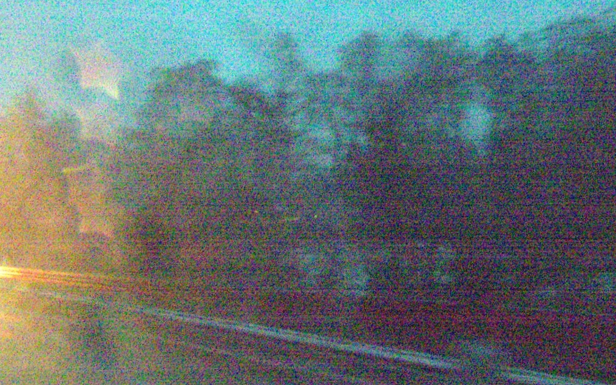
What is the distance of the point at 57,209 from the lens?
2828 inches

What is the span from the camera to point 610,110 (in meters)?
35.6

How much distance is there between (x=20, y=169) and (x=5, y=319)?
63.0 meters

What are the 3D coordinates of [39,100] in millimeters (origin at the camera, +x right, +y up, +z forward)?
(-31270, 10383, 76273)

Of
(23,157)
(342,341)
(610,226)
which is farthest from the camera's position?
(23,157)

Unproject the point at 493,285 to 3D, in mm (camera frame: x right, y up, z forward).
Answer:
(17768, -8634, 55940)

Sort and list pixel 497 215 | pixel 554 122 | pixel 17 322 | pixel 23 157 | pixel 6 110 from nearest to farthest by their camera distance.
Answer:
pixel 17 322 → pixel 554 122 → pixel 497 215 → pixel 23 157 → pixel 6 110

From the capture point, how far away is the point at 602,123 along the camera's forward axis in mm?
43216

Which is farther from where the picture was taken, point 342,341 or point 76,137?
point 76,137

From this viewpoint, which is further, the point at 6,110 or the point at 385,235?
the point at 6,110

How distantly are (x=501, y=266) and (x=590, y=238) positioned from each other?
21.0 metres

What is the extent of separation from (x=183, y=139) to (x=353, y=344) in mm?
26979

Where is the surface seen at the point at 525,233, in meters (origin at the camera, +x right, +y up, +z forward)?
(18.91, -3.46, 50.63)

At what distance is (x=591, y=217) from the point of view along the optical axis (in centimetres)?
4006

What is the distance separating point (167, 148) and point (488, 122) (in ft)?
96.4

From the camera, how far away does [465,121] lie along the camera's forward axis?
43.7 meters

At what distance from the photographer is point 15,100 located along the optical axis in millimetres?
74137

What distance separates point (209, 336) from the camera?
913 inches

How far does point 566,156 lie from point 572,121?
9.11ft

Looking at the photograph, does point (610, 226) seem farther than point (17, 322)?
Yes

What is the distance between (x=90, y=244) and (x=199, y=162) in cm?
2902

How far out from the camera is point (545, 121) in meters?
40.9

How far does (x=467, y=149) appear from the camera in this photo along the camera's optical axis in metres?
52.9
